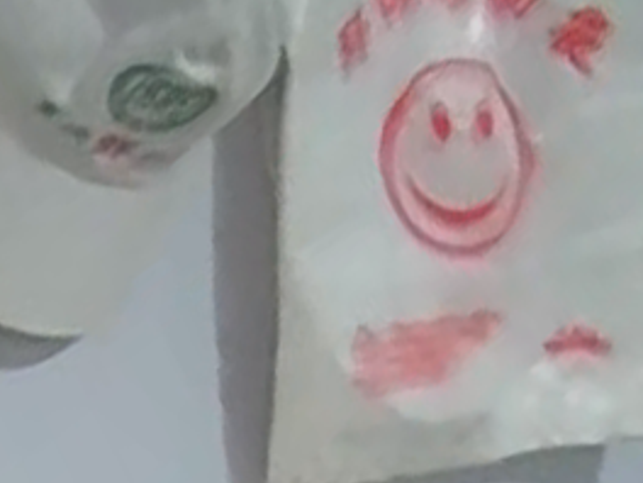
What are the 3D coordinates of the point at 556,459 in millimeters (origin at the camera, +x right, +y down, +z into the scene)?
(143, 133, 1092)

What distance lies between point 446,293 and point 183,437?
0.583ft

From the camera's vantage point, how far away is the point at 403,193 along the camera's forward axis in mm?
1009

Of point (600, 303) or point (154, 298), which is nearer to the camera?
point (154, 298)

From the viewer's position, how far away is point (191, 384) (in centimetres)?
95.1

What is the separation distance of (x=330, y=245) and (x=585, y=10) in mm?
261

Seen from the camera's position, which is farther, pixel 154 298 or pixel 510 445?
pixel 510 445

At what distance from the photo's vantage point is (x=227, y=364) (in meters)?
0.950

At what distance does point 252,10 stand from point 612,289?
40.8 centimetres

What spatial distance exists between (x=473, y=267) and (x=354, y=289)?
11.7 cm

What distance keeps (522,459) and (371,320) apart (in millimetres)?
166

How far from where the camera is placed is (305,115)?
93.1 centimetres

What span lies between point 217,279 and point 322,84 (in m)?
0.119

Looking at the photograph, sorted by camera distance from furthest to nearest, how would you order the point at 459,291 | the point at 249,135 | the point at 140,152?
the point at 459,291 > the point at 249,135 > the point at 140,152

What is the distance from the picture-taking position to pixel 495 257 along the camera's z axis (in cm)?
106.0

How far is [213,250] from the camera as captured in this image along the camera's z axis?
93.0 centimetres

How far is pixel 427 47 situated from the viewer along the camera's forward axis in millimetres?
1014

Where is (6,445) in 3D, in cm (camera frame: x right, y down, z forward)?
(-18.0, 11.7, 98.8)

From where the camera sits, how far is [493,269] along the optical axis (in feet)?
3.470

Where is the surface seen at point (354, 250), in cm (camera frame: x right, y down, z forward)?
(1.8, 0.5, 96.2)

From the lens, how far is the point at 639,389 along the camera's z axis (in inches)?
44.03

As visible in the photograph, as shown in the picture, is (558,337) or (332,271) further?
(558,337)

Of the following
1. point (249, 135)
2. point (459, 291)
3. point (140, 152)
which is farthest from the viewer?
point (459, 291)
